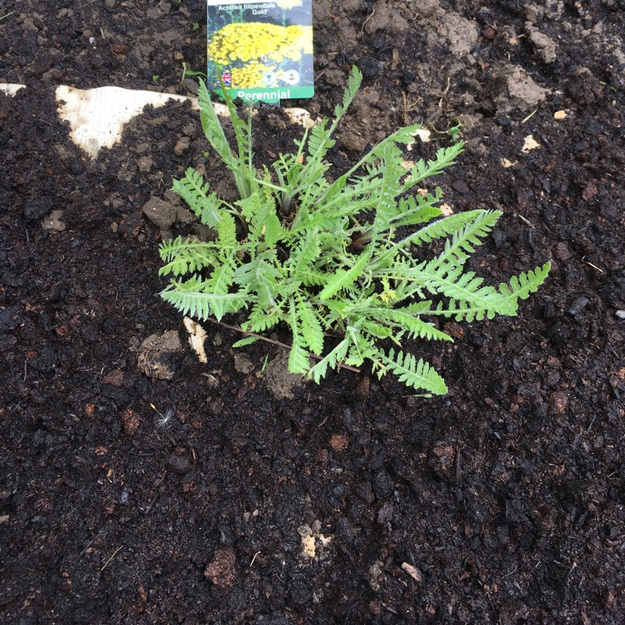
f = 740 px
(1) Is the distance from the camera to pixel <623, 450> smaller than the distance from the camera to pixel <458, 44>?
Solution: Yes.
(2) Between the plant crown near <335, 251> and pixel <623, 450>, what's the distance? Reply in plain English.
Solution: ~0.277 m
(3) how about the plant crown, is it farther than 0.8 m from the camera
Solution: No.
(4) Which would the camera see as farther away: pixel <337, 252> or pixel <387, 29>? Reply in plain English.
Solution: Pixel <387, 29>, it's more distant.
